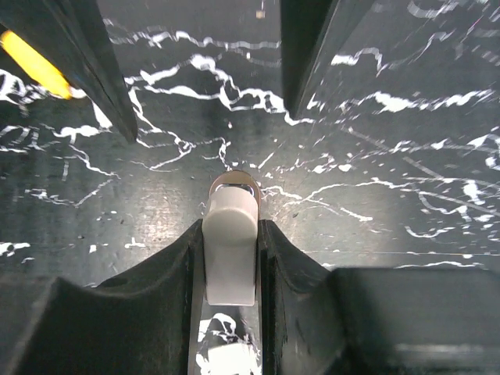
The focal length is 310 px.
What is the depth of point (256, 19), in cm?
25.8
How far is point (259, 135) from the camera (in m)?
0.256
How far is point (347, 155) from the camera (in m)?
0.257
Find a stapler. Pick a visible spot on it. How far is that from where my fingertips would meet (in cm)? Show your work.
Where the fingertips would meet: pixel (233, 225), depth ≈ 14.9 cm
Stapler: pixel (230, 258), depth ≈ 12.8 cm
Ahead = object depth - fingertip depth = 12.8 - 14.9 = -2.1 cm
Right of the fingertips ≈ 0.0 cm
Down from the fingertips ≈ 1.1 cm
Distance = √(ahead² + right² + down²) = √((-2.1)² + 0.0² + 1.1²) = 2.4 cm
